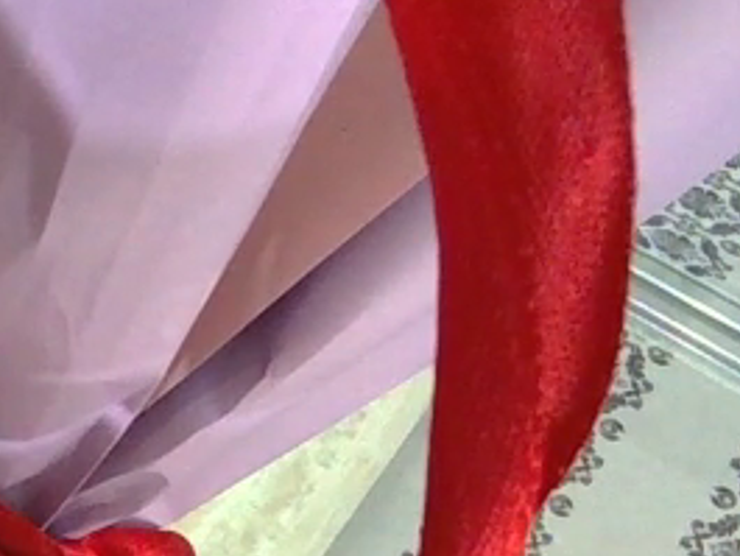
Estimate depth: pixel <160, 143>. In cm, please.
7.9 centimeters.
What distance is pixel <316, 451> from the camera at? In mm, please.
475 millimeters.
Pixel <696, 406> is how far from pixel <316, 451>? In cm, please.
35.3 centimeters.
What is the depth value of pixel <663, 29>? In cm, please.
10.6 centimeters.
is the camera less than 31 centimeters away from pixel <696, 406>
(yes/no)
No.
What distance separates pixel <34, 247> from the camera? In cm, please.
7.9 centimeters.
